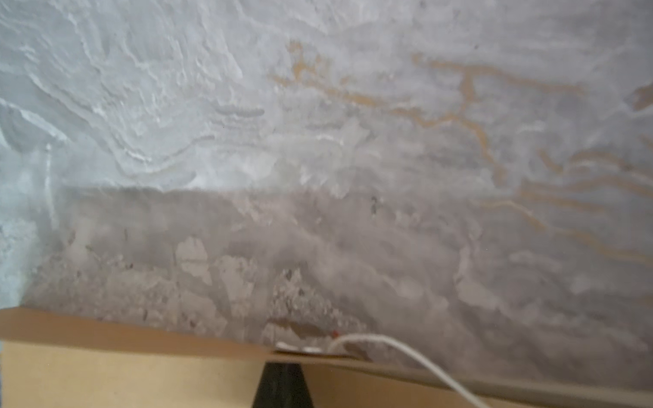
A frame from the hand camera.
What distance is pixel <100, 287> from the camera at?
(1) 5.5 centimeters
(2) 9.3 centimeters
2
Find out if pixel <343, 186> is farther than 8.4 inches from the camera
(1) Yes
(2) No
2
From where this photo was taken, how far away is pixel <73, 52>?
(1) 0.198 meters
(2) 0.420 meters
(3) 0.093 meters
3
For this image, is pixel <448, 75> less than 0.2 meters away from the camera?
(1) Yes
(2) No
1
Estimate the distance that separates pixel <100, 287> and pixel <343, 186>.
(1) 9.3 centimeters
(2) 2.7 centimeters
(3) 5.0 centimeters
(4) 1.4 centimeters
1
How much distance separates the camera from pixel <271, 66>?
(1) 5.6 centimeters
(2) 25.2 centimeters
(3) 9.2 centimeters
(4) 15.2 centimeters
3
